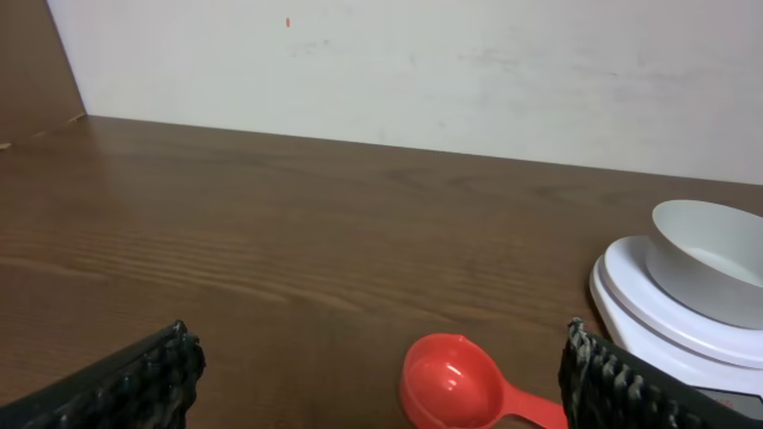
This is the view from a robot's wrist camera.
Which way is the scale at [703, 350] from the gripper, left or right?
Right

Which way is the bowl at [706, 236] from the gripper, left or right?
Right

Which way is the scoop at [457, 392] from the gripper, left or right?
Right

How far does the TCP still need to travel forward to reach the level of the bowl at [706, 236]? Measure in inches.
8.4 inches

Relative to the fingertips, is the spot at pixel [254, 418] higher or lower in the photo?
Lower

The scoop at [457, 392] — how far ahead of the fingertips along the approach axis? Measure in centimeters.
10.3 centimeters

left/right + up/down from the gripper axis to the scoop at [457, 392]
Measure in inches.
1.9 inches right / 5.6 inches down

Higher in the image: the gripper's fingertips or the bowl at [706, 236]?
The bowl at [706, 236]

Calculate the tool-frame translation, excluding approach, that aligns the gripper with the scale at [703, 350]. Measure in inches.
8.7 inches right / 5.0 inches down

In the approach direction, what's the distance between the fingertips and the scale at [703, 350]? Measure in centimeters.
12.5 centimeters

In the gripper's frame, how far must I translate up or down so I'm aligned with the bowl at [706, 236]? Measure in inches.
3.4 inches down

